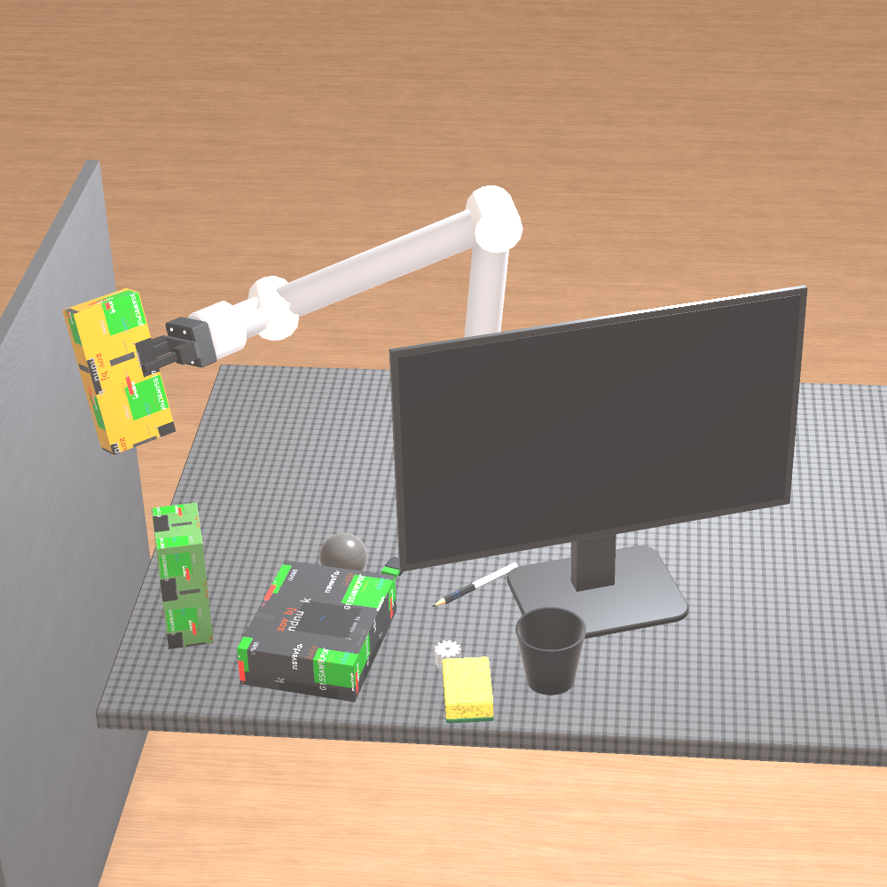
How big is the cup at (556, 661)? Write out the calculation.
True size: about 11.1 cm
Edges: (546, 607), (563, 692)
Apparent size = sqrt((563 - 546)^2 + (692 - 607)^2) = 87 px
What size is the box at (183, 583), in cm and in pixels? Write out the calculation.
True size: about 18.9 cm
Edges: (174, 506), (191, 645)
Apparent size = sqrt((191 - 174)^2 + (645 - 506)^2) = 140 px
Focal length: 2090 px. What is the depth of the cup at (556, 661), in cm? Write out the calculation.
Distance = focal length * true size / apparent size = 2090 * 11.1 / 87 = 266.7 cm
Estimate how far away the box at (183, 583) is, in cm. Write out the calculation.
Distance = focal length * true size / apparent size = 2090 * 18.9 / 140 = 282.1 cm
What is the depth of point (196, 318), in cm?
283.4
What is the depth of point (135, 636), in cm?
281.4
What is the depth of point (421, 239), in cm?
277.9
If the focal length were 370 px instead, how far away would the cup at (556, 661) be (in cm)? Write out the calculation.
Distance = focal length * true size / apparent size = 370 * 11.1 / 87 = 47.2 cm
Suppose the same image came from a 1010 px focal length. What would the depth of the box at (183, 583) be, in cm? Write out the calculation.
Distance = focal length * true size / apparent size = 1010 * 18.9 / 140 = 136.3 cm
